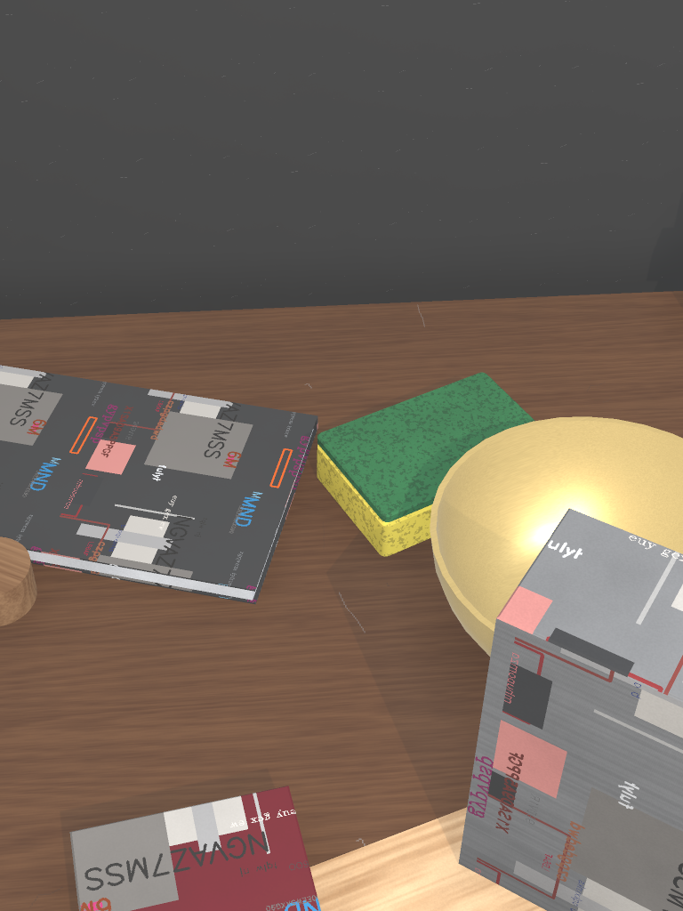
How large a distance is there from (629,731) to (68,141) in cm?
49.8

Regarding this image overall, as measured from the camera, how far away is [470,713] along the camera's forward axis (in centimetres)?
59.6

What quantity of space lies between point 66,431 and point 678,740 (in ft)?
1.35

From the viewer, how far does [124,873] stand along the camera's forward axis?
50.2cm

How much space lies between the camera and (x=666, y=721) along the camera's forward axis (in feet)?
1.36

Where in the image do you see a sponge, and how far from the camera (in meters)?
(409, 456), 0.674 meters

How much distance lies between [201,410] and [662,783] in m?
0.38

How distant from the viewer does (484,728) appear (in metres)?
0.47

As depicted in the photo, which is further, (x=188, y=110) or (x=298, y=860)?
(x=188, y=110)

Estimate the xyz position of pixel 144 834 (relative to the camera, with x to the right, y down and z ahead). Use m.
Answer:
(-0.079, 0.151, 0.514)

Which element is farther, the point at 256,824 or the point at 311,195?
the point at 311,195

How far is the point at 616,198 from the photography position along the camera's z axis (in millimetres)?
818

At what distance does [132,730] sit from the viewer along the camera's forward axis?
0.58 meters

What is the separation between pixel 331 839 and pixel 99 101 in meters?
0.43

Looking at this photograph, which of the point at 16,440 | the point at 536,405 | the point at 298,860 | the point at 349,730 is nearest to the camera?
the point at 298,860

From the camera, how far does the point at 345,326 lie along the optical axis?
31.83 inches

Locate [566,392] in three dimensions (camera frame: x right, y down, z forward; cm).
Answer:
(13.3, -3.7, 76.5)

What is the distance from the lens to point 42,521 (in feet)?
2.18
